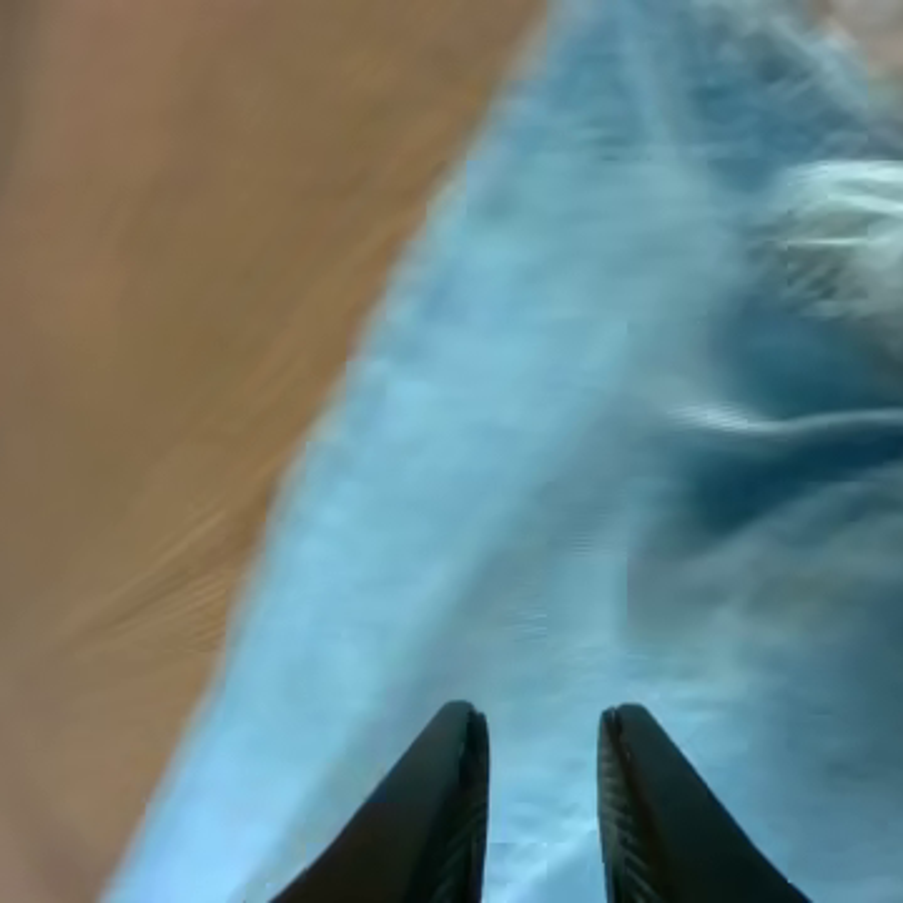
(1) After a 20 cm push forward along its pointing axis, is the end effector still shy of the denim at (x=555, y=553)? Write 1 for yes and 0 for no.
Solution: 0
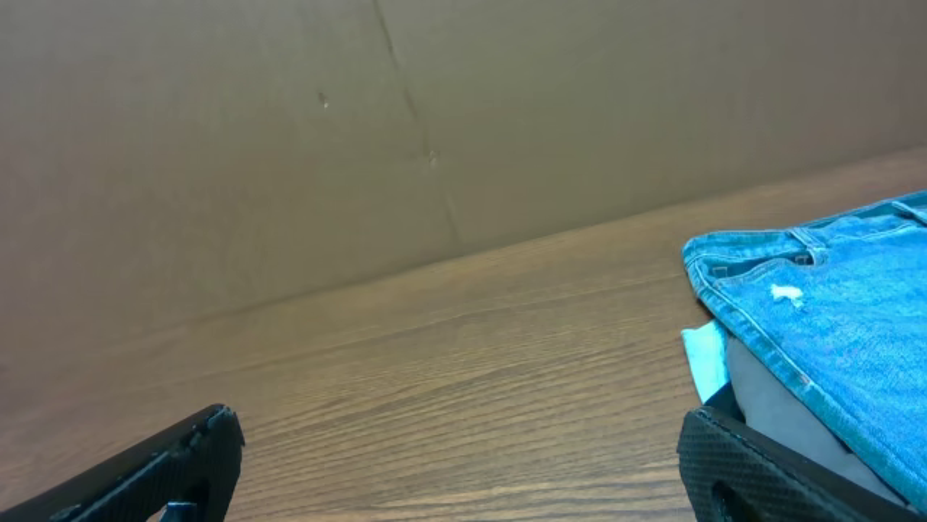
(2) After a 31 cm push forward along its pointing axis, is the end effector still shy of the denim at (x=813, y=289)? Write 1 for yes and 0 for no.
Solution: 0
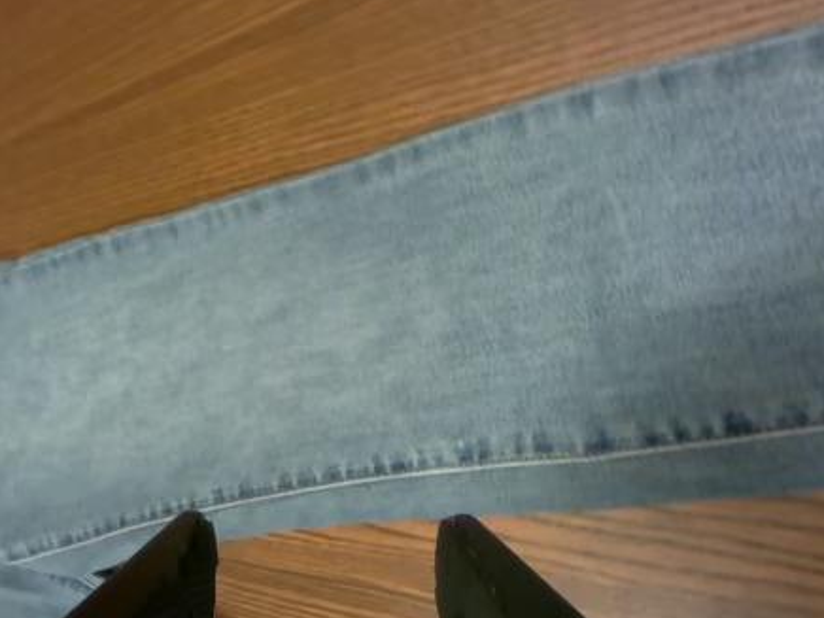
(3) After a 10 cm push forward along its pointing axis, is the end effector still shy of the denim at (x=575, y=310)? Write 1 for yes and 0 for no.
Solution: 1
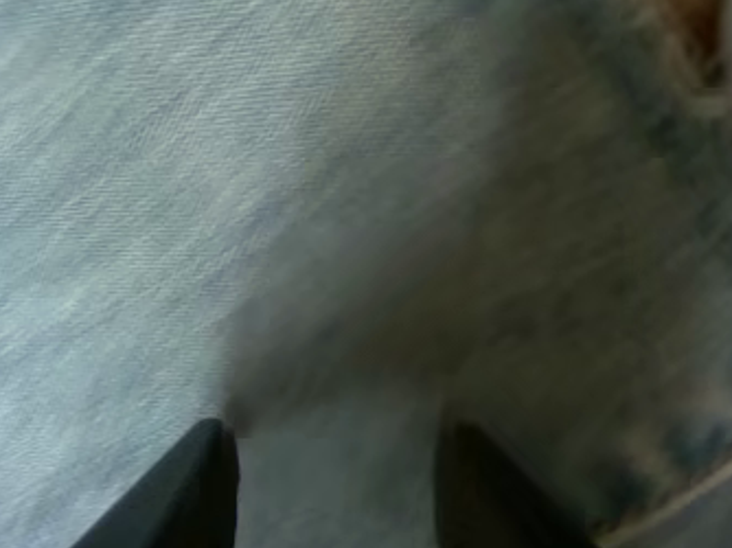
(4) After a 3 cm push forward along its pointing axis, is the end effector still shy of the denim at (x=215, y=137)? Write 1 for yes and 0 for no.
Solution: 0
